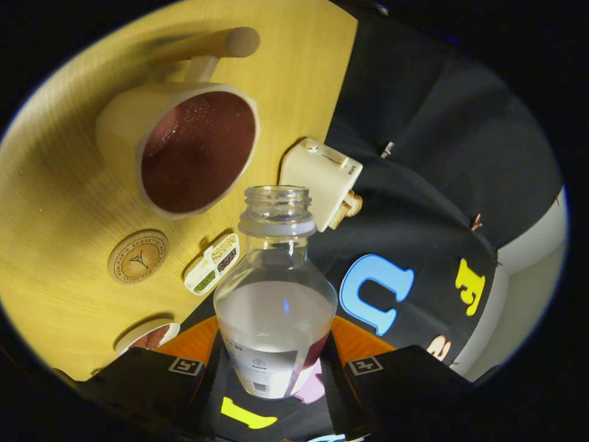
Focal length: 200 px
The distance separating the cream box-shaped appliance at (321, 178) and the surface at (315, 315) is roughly 35.5 cm.
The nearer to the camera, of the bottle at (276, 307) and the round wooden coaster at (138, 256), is the bottle.
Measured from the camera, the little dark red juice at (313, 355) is 8.7 cm away.
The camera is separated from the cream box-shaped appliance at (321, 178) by 40.2 cm.
